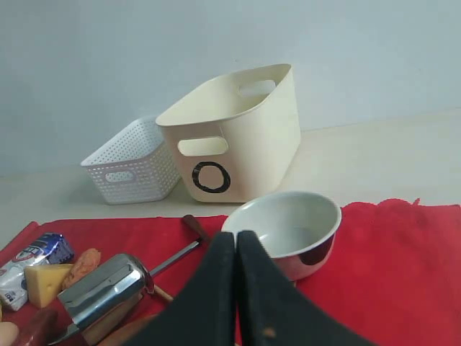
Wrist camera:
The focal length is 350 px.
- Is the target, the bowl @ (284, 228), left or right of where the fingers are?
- right
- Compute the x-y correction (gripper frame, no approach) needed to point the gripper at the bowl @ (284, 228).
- 0.066 metres to the right, 0.149 metres down
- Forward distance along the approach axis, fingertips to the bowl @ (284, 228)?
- roughly 0.263 metres
